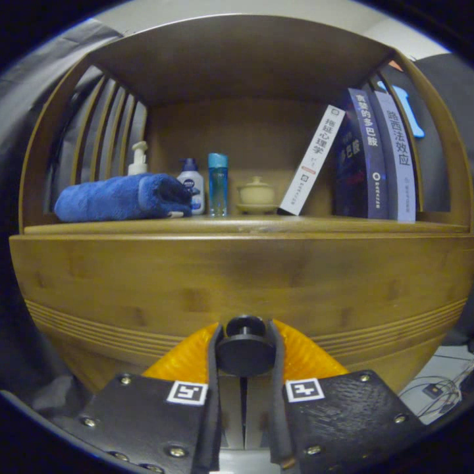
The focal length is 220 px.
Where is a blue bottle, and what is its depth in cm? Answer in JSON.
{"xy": [216, 160], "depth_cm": 41.9}
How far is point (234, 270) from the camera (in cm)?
14.9
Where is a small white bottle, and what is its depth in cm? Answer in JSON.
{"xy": [190, 176], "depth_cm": 41.5}
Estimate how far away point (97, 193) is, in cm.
20.7
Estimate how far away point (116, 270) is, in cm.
15.1
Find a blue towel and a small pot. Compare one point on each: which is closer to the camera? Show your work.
Blue towel: pixel (140, 196), depth ≈ 21.1 cm
Small pot: pixel (257, 193), depth ≈ 40.7 cm
Depths: 21.1 < 40.7
Answer: blue towel
